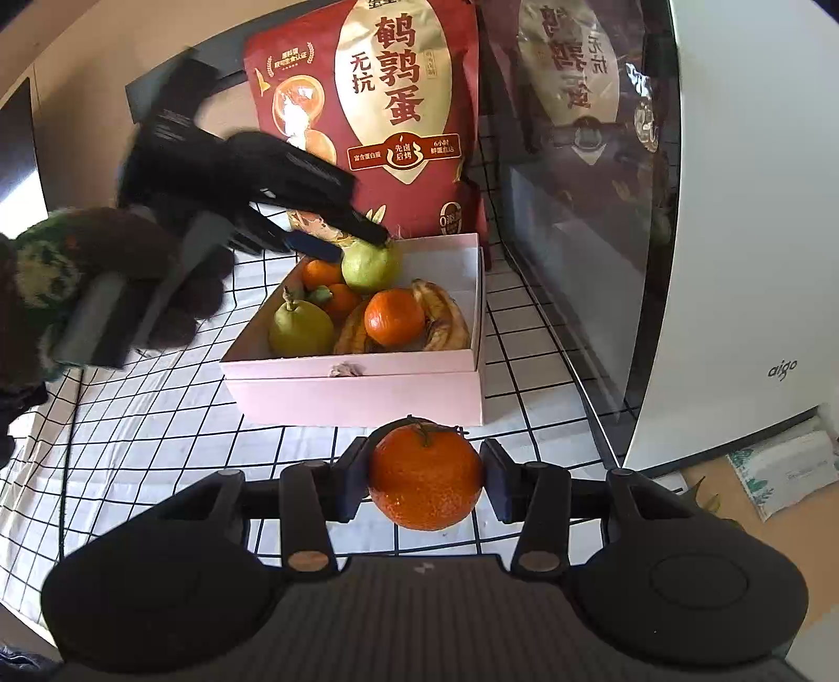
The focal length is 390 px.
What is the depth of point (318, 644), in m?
0.036
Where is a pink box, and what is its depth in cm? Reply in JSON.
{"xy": [357, 399], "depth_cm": 27.5}
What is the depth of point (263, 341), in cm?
33.3
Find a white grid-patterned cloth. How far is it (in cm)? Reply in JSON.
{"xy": [158, 420], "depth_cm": 34.1}
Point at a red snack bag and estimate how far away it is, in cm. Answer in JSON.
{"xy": [388, 121], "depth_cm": 34.6}
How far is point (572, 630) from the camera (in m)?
0.038
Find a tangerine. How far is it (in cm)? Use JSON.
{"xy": [425, 475], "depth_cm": 11.8}
